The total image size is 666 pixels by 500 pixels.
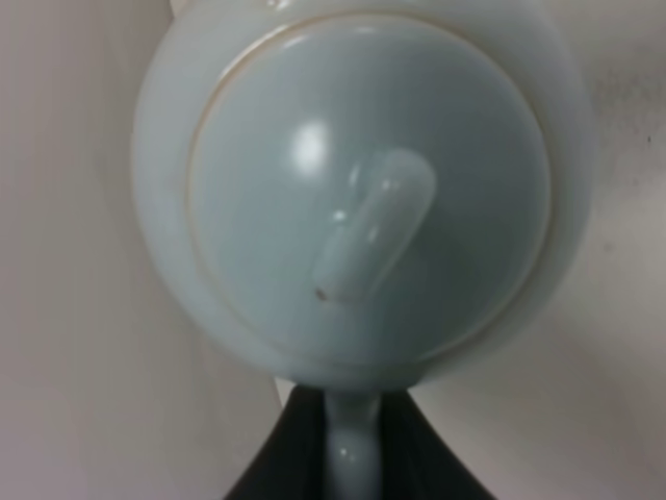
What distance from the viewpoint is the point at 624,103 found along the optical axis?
16.5 centimetres

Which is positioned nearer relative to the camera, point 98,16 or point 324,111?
point 324,111

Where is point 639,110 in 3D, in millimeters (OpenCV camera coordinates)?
(78, -35, 163)

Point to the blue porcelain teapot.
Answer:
(363,186)

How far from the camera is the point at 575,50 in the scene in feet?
0.560

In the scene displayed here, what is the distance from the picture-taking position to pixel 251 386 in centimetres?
30.2

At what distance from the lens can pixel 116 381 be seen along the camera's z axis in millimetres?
290

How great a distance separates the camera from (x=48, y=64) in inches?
11.47

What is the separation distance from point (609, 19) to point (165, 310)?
22.1cm

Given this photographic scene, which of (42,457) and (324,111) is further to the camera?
(42,457)

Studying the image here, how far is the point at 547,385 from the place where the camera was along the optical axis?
7.76 inches

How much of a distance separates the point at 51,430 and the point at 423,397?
0.551 feet

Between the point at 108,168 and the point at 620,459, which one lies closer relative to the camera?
the point at 620,459

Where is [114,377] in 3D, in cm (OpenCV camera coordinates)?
(-9.9, 5.9, 29.0)

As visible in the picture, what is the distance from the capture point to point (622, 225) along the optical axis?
0.561 ft

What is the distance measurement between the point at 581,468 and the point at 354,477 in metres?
0.129

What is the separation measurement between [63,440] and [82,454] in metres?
0.011

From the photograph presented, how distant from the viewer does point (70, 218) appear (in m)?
0.290
